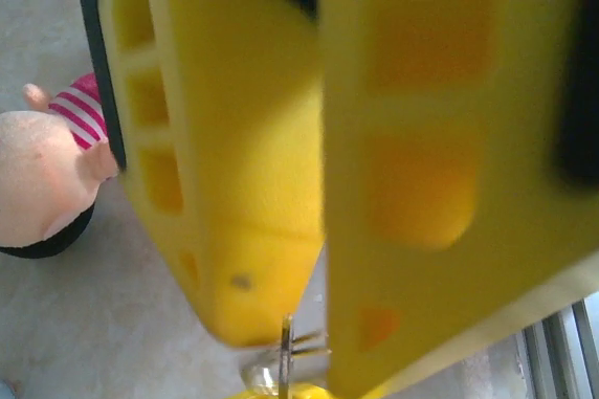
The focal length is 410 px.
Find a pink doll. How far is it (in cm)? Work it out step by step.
Location: (31, 168)
Edges: (17, 111), (53, 255)
Span in pixels = √((53 − 17)² + (255 − 111)²) = 148 px
Physical span ≈ 10.9 cm
Distance = focal length × physical span / span in pixels = 410 × 10.9 / 148 = 30.2 cm
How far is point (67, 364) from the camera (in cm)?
31.2
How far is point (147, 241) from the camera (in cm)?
34.5
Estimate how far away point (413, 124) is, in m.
0.04
